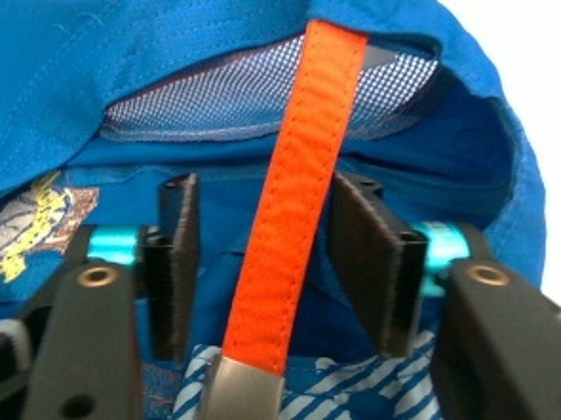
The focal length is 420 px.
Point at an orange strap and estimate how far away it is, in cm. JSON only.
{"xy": [328, 76], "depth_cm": 8.2}
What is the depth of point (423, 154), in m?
0.106
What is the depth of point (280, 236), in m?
0.084
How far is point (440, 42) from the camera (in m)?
0.082
